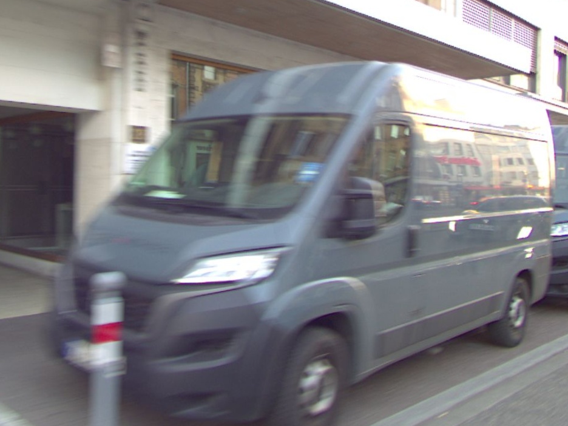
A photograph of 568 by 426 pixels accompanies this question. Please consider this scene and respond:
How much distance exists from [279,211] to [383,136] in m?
1.47

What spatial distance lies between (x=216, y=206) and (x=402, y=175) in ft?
4.82

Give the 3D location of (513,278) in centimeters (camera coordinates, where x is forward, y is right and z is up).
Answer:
(608, 204, -57)

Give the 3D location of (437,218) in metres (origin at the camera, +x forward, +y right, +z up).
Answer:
(4.80, 1.11, -0.03)

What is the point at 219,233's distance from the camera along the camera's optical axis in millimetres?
3483

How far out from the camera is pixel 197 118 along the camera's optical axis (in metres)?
4.94

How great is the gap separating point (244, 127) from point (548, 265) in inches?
140

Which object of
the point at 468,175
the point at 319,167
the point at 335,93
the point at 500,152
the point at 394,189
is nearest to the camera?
the point at 319,167

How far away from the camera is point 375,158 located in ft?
13.7

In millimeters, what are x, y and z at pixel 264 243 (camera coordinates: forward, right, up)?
(3448, -118, -163)

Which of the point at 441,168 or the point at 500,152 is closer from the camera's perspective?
the point at 441,168

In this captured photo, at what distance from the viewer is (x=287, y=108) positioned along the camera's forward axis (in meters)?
4.42

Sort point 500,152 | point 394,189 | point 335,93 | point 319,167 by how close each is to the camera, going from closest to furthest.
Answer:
point 319,167 < point 335,93 < point 394,189 < point 500,152

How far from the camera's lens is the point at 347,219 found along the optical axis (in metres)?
3.79

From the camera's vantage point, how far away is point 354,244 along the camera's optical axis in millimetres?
3878

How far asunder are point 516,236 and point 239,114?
3.02 meters

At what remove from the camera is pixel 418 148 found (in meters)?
4.53

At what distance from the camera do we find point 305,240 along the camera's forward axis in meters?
3.54

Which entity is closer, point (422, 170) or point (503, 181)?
point (422, 170)

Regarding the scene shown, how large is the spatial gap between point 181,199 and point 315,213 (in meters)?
1.04

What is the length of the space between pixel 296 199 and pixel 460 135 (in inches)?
76.7

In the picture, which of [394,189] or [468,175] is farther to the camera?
[468,175]

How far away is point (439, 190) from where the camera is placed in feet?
15.6
